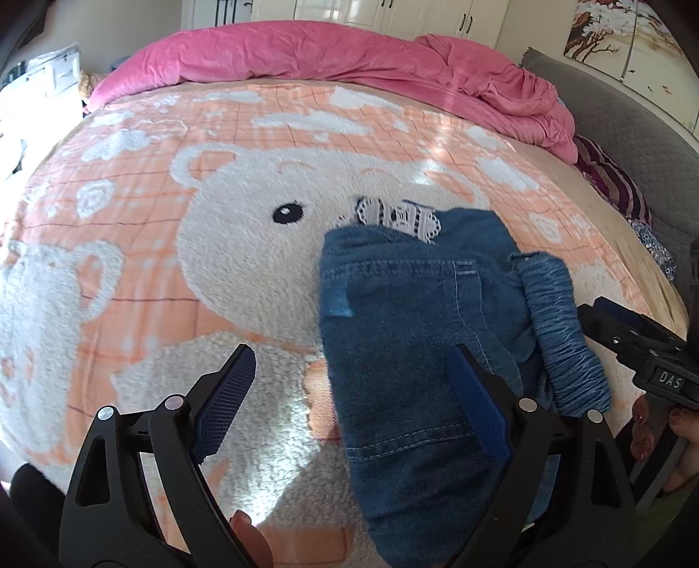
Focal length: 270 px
distance the denim pants at column 406, row 315 and point column 461, row 154
Roughly is fine. Answer: Approx. 38cm
Distance of the denim pants at column 406, row 315 from the lens? Roughly is fine. Answer: Approx. 13cm
How far apart are point column 376, row 181 and point column 219, row 305 in real space, point to point? Roughly is fine. Answer: Approx. 20cm
Please verify whether the lens is less than 26cm from point column 340, row 413. (yes/no) Answer: Yes
